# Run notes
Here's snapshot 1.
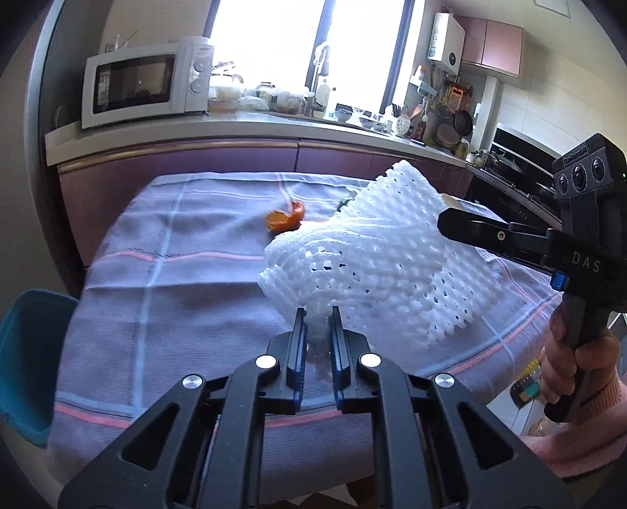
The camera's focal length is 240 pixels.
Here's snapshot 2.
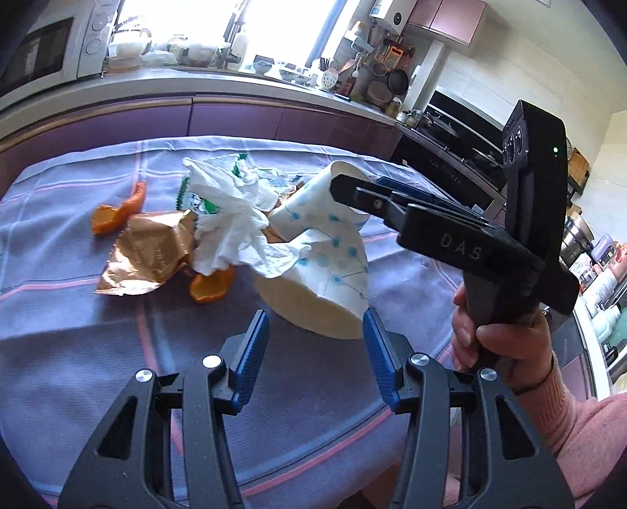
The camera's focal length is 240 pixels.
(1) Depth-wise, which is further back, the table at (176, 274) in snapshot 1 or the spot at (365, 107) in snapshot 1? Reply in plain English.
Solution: Probably the spot at (365, 107) in snapshot 1.
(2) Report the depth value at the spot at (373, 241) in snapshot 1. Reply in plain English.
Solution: It's roughly 0.130m from the lens.
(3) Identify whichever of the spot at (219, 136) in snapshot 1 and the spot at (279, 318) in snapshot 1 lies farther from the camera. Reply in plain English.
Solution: The spot at (219, 136) in snapshot 1 is more distant.
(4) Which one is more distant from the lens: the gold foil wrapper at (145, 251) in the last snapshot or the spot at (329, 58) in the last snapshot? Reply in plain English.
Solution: The spot at (329, 58) in the last snapshot is the farther one.
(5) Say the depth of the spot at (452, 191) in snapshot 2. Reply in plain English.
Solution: That's 1.558m.
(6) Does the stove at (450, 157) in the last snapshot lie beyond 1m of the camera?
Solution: yes
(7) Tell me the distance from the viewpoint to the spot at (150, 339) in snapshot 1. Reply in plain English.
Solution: That's 0.126m.
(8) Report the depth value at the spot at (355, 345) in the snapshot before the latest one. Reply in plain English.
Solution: Roughly 0.087m from the viewpoint.
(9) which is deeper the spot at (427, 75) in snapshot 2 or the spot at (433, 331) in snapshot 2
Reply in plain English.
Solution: The spot at (427, 75) in snapshot 2 is the more distant one.
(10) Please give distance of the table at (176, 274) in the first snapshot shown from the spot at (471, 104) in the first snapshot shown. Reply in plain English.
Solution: roughly 2.594m
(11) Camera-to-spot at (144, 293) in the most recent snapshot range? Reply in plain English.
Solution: About 0.127m.
